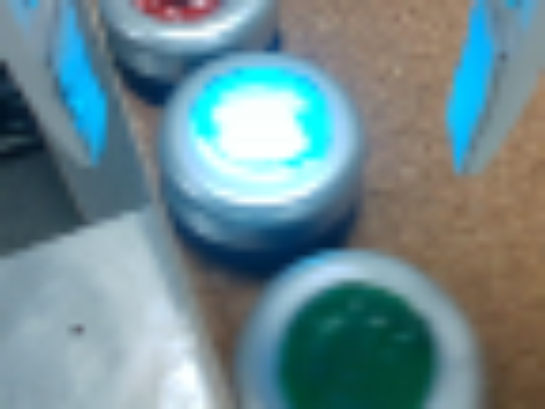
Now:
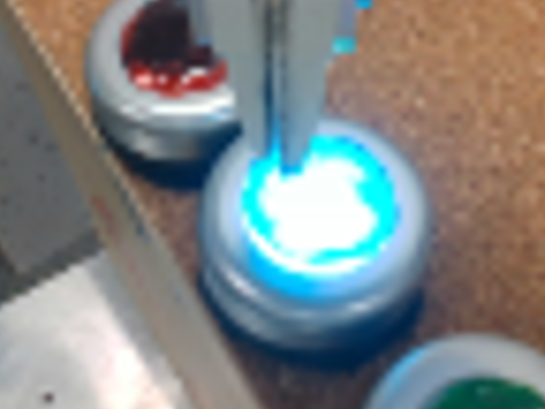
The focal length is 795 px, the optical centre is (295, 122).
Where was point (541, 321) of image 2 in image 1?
[450, 270]
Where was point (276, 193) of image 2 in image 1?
[222, 108]
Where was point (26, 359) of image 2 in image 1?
[64, 287]
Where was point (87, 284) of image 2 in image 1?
[130, 230]
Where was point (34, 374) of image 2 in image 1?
[67, 302]
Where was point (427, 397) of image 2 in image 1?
[307, 292]
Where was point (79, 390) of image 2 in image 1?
[104, 324]
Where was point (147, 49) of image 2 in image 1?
out of view
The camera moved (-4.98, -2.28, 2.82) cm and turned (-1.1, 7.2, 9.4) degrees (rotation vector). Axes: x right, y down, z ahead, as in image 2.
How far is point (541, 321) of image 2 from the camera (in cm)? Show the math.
Same point in image 1: (450, 270)
Lens distortion: small
Corrected for the turn = (450, 270) rotated by (1.1, -7.2, -9.4) degrees = (369, 233)
Disparity in x = 369 - 541 = -172 px
Pixels from centre = 369 - 295 = 74 px
Depth = (focal length * move right - pixels from centre * move ahead) / disparity = (795 * (-4.98) - 74 * 2.82) / (-172) = (-3959.1 - 208.68) / (-172) = -4167.78 / (-172) = 24.2 cm
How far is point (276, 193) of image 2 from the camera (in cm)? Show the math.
Same point in image 1: (222, 108)
Lens distortion: small
Corrected for the turn = (222, 108) rotated by (1.1, -7.2, -9.4) degrees = (117, 113)
Disparity in x = 117 - 276 = -159 px
Pixels from centre = 117 - 295 = -178 px
Depth = (focal length * move right - pixels from centre * move ahead) / disparity = (795 * (-4.98) - (-178) * 2.82) / (-159) = (-3959.1 - (-501.96)) / (-159) = -3457.14 / (-159) = 21.7 cm
